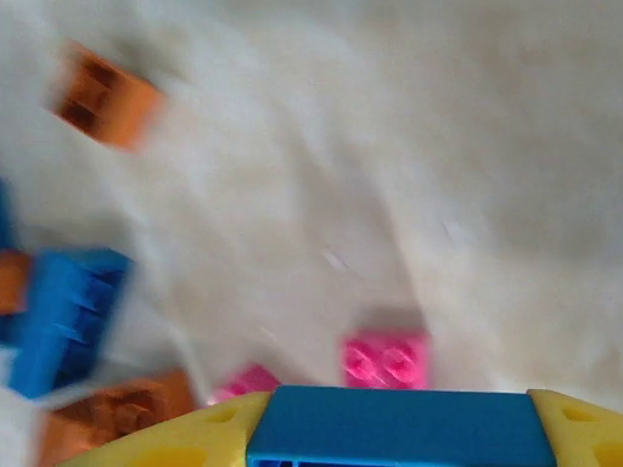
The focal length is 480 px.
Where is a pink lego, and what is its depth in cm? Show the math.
Pixel: (387, 360)
Opposite edges: (343, 359), (427, 359)
Span in pixels = 427 - 343 = 84 px
True span ~ 3.2 cm
Depth = focal length * true span / span in pixels = 480 * 3.2 / 84 = 18.3 cm
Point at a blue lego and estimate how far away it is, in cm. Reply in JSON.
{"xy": [336, 455], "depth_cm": 6.8}
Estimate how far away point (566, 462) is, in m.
0.07
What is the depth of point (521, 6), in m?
0.18
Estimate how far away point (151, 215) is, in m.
0.22
